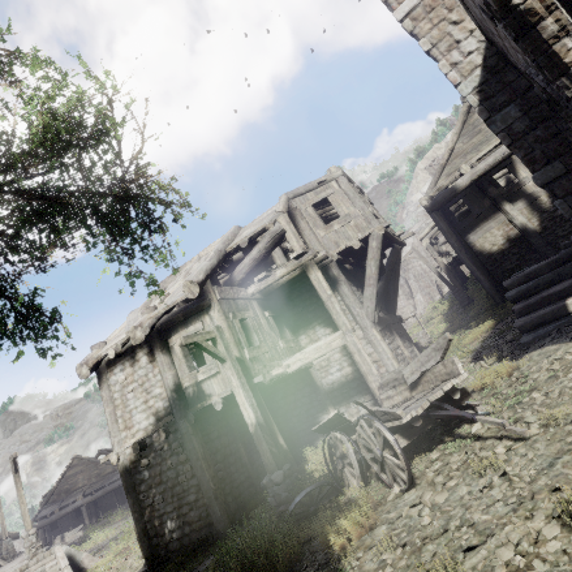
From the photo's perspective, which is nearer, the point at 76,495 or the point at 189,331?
the point at 189,331

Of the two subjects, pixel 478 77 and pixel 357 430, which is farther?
pixel 478 77

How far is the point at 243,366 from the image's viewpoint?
1182cm

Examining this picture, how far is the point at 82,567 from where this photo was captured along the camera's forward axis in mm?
20304

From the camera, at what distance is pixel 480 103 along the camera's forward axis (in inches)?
416

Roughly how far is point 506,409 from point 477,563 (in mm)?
3791

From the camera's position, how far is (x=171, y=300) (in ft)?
41.0

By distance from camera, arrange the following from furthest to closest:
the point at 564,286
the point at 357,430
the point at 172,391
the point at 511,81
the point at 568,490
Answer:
1. the point at 172,391
2. the point at 564,286
3. the point at 511,81
4. the point at 357,430
5. the point at 568,490

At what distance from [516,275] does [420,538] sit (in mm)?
9308

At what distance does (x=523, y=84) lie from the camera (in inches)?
395

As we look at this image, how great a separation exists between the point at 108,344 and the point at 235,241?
5524mm

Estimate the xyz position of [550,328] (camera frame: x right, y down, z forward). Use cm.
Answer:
(596, 89, 1055)

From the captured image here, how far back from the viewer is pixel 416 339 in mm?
27994

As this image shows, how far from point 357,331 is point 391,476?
811cm

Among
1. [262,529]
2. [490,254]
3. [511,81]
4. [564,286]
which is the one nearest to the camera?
[262,529]

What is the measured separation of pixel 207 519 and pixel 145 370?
4.39m

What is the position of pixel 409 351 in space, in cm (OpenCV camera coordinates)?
(489, 253, 1820)

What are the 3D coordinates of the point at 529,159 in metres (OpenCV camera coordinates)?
(5.62, -3.02, 10.22)

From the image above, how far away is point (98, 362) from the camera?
43.8ft

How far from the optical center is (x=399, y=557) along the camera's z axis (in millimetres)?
5375

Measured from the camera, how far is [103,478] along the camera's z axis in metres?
41.3

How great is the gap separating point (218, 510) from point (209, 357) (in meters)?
3.84

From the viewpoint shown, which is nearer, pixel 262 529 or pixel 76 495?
pixel 262 529
